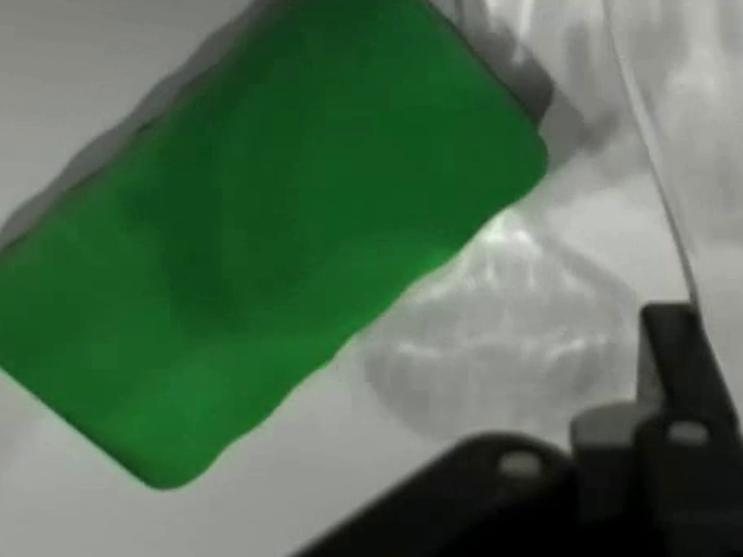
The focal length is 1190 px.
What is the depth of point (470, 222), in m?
0.23
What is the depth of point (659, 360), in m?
0.15
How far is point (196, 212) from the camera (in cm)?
21.9
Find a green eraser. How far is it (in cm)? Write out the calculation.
Position in the image: (337, 157)
Edge pixels: (47, 404), (464, 41)
Apparent size = √((464 − 47)² + (404 − 41)²) = 553 px
Physical size ≈ 10.7 cm
Depth = focal length × physical size / apparent size = 1190 × 10.7 / 553 = 23.0 cm
